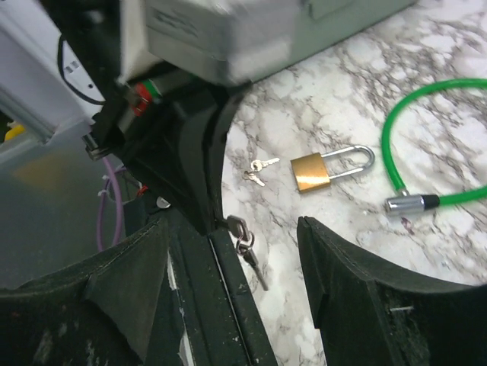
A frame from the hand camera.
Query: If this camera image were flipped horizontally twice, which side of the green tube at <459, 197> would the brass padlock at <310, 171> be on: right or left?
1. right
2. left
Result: 2
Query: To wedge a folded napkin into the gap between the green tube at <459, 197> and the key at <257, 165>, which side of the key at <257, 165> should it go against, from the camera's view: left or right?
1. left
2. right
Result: 2
